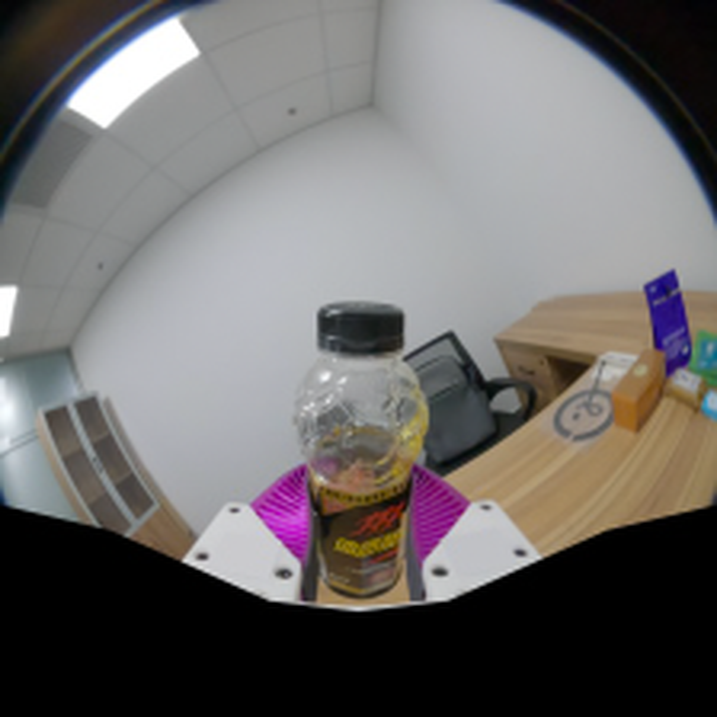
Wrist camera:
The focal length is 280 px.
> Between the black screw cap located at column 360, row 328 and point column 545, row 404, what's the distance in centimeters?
About 124 cm.
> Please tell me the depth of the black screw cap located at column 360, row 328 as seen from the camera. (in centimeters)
About 9 cm.
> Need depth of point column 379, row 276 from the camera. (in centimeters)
About 164 cm.
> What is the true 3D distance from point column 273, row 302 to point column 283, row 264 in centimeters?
About 25 cm.
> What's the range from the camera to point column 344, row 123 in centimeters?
About 151 cm.
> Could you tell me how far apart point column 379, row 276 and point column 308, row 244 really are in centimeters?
About 48 cm.
